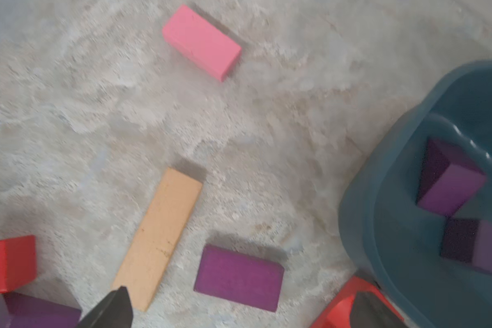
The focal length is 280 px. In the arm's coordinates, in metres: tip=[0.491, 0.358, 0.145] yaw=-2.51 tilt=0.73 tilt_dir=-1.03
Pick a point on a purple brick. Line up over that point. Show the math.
Purple brick: pixel (239, 277)
Where the gripper would land: (232, 255)
Gap right in the picture ≈ 0.005 m
Gap up in the picture ≈ -0.014 m
Picture right, in the arm's axes = (cos(yaw), sin(yaw)) = (cos(-2.51), sin(-2.51)) = (-0.807, -0.590)
Picture up, in the arm's axes = (-sin(yaw), cos(yaw)) = (0.590, -0.807)
Move = gap right · picture right + gap up · picture up = 0.005 · (-0.807, -0.590) + (-0.014) · (0.590, -0.807) = (-0.012, 0.008) m
New position = tip + move = (0.491, 0.358) + (-0.012, 0.008) = (0.479, 0.366) m
Length of the move = √((-0.012)² + 0.008²) = 0.014 m
Lined up before the move (within 0.02 m)? 0.014 < 0.02, so yes
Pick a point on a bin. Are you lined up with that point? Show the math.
Bin: pixel (369, 191)
Where the gripper would land: (232, 255)
Gap right in the picture ≈ 0.076 m
Gap up in the picture ≈ 0.039 m
Picture right, in the arm's axes = (cos(yaw), sin(yaw)) = (cos(-2.51), sin(-2.51)) = (-0.807, -0.590)
Picture up, in the arm's axes = (-sin(yaw), cos(yaw)) = (0.590, -0.807)
Move = gap right · picture right + gap up · picture up = 0.076 · (-0.807, -0.590) + 0.039 · (0.590, -0.807) = (-0.038, -0.076) m
New position = tip + move = (0.491, 0.358) + (-0.038, -0.076) = (0.453, 0.282) m
Length of the move = √((-0.038)² + (-0.076)²) = 0.085 m
Lined up (within 0.02 m)? 0.085 ≥ 0.02, so no
